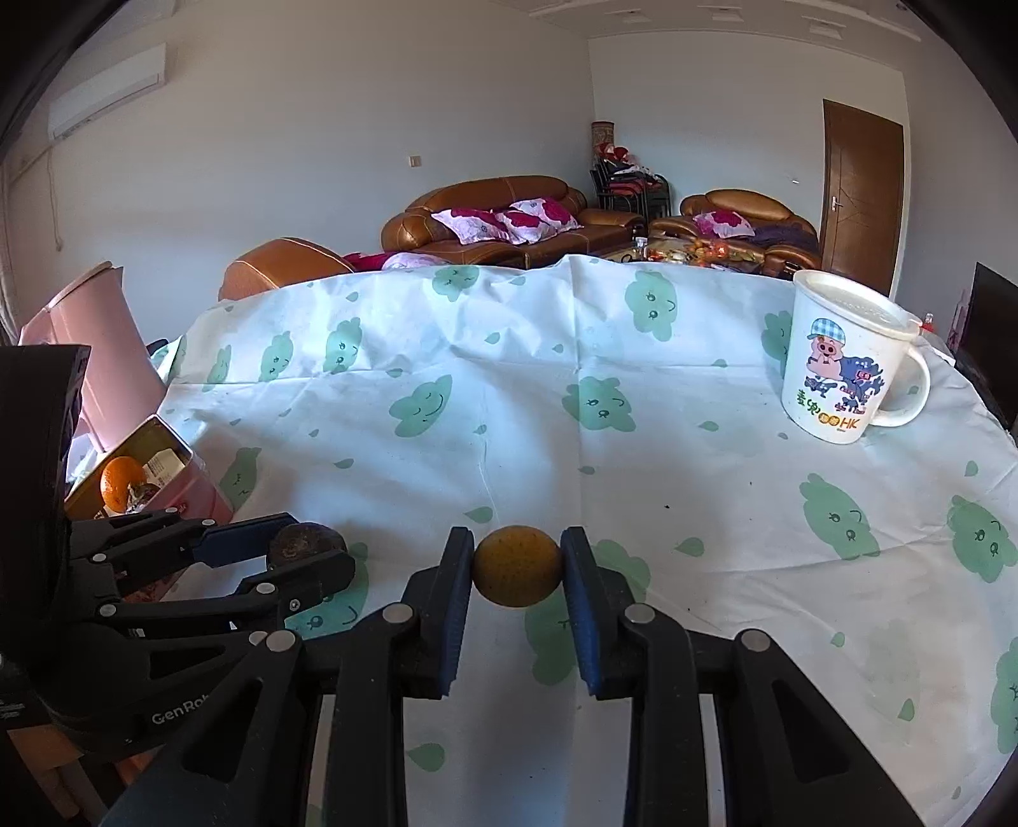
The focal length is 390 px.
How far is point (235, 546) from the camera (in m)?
0.141
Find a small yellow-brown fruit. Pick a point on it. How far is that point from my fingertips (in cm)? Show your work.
Where the fingertips would meet: pixel (517, 545), depth ≈ 12.9 cm
Small yellow-brown fruit: pixel (517, 563), depth ≈ 10.6 cm
Ahead = object depth − fingertip depth = 10.6 − 12.9 = -2.3 cm
Right of the fingertips ≈ 0.0 cm
Down from the fingertips ≈ -0.1 cm
Distance = √(ahead² + right² + down²) = √((-2.3)² + 0.0² + (-0.1)²) = 2.3 cm
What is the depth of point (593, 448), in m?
0.219
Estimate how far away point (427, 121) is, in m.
2.184
